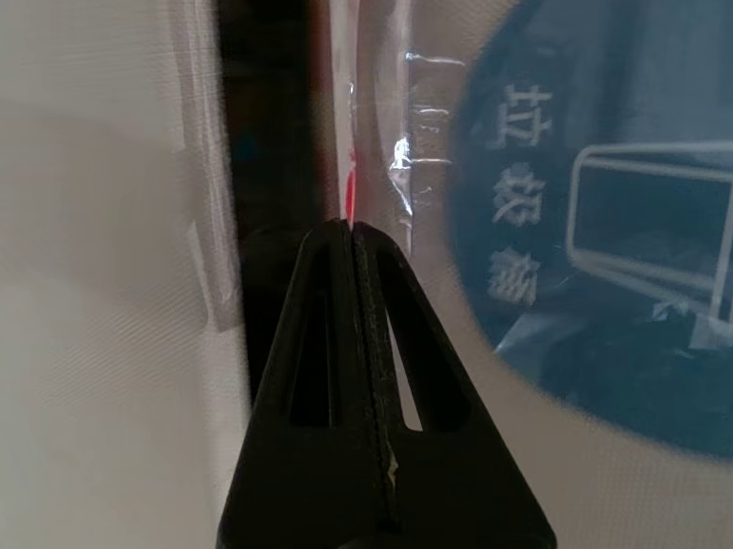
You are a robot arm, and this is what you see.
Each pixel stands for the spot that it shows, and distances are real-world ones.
From the spot at (68, 527) to the spot at (71, 449) it is 5.9 cm.
From the camera's viewpoint, the farther of the spot at (49, 484) and the spot at (177, 320) is the spot at (49, 484).
The spot at (68, 527) sits 27.1 cm from the camera.
The estimated depth of the spot at (128, 276) from the camera is 17.7 cm.
